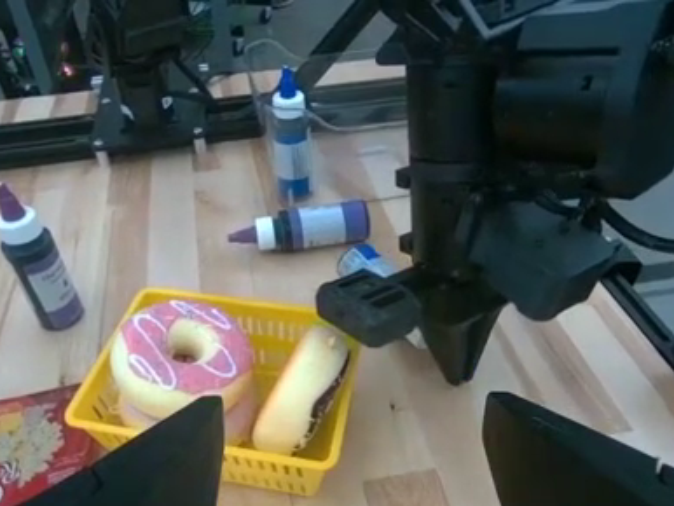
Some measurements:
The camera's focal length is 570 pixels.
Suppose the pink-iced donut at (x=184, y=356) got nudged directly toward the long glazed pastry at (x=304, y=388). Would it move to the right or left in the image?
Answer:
Right
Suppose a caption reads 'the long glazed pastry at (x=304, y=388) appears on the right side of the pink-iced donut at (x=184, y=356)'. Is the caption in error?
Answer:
No
